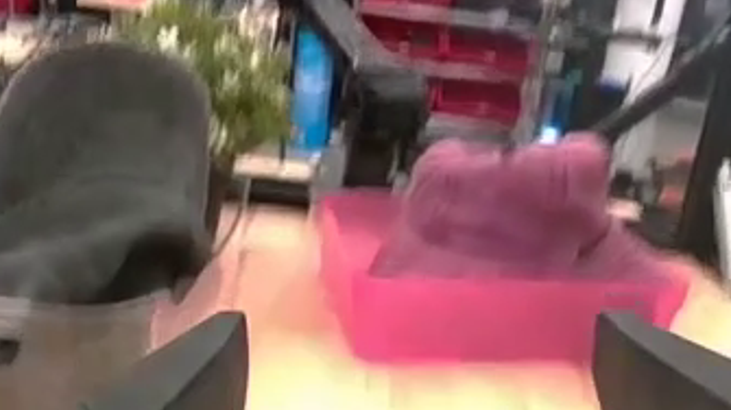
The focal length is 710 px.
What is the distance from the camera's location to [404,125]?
29.67 inches

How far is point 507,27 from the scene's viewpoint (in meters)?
5.162

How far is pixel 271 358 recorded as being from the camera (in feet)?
1.568

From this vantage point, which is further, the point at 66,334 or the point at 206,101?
the point at 206,101

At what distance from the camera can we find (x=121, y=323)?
0.301 meters

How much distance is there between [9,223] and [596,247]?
1.304 feet

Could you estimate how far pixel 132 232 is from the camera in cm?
35.4

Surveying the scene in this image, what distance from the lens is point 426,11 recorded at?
5199mm

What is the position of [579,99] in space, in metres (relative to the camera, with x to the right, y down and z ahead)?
(1.435, -0.709, 4.768)

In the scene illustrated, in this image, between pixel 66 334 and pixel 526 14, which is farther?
pixel 526 14

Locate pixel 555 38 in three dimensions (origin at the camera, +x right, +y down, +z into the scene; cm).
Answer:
(128.7, -113.1, 482.4)

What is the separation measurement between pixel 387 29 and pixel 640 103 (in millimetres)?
4593

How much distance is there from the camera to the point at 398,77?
740 millimetres

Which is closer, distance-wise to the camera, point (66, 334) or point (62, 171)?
point (66, 334)

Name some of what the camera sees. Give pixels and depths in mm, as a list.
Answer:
- red cap (487, 199): 505 mm
- black cap (84, 153): 377 mm

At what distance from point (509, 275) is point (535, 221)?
4.8cm

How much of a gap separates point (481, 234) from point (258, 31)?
0.262 metres

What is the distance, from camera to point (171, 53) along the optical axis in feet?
1.362
